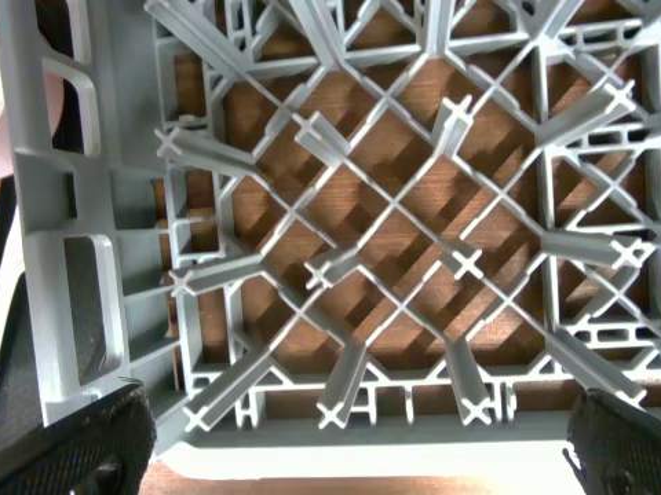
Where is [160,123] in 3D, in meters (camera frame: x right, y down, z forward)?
(-0.092, -0.068, 0.250)

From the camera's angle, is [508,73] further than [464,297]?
No

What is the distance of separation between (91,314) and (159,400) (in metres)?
0.079

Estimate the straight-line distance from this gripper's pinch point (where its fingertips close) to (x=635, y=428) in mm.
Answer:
51

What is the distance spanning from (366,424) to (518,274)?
115 millimetres

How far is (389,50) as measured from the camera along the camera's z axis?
0.226 m

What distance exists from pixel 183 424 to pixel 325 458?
0.080m

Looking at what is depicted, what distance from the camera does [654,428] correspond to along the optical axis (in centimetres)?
6.9

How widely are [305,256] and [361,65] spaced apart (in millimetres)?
110

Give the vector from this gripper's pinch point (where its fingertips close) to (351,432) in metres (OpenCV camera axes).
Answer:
(0.005, 0.065, 0.146)

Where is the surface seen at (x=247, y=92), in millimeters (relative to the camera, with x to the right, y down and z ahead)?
(-46, -88, 256)

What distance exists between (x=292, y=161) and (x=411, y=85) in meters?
0.078

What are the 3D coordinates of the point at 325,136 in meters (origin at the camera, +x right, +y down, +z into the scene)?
(-0.001, -0.044, 0.176)

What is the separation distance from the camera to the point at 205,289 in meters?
0.180

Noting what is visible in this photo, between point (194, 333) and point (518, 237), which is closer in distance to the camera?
point (518, 237)

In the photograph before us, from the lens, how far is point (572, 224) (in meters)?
0.216

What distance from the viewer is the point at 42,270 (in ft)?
0.575

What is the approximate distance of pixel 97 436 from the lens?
0.258 ft

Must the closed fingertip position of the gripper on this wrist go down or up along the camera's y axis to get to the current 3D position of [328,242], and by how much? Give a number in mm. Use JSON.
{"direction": "up", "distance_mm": 37}

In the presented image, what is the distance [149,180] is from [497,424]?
0.746ft

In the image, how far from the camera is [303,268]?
260 millimetres

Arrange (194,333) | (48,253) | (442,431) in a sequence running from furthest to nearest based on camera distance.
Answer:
(194,333), (442,431), (48,253)

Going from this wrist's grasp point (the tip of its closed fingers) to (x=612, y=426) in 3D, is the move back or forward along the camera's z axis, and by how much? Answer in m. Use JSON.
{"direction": "back", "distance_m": 0.017}

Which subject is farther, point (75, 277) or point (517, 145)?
point (75, 277)

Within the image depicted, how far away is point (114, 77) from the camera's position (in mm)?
217

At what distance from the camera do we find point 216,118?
250 millimetres

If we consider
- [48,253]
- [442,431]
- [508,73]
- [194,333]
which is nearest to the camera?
[48,253]
